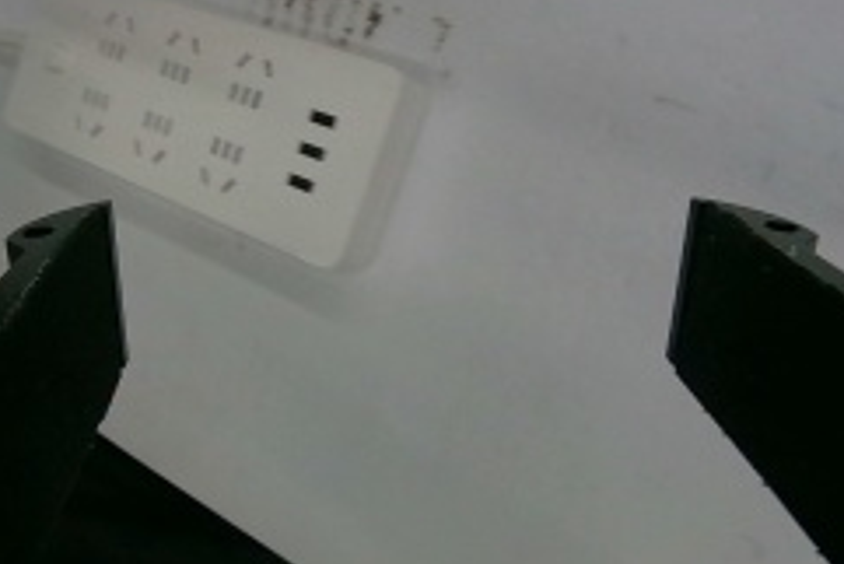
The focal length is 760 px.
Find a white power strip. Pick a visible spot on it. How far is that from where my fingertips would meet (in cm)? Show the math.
Where the fingertips would meet: pixel (377, 250), depth ~ 11.2 cm
White power strip: pixel (243, 117), depth ~ 33.5 cm
Ahead = object depth - fingertip depth = 33.5 - 11.2 = 22.3 cm
Right of the fingertips ~ -4.1 cm
Down from the fingertips ~ -4.5 cm
Total distance = sqrt(ahead**2 + right**2 + down**2) = sqrt(22.3**2 + (-4.1)**2 + (-4.5)**2) = 23.1 cm
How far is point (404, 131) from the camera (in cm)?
31.6
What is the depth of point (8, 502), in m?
0.072
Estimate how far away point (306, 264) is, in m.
0.348
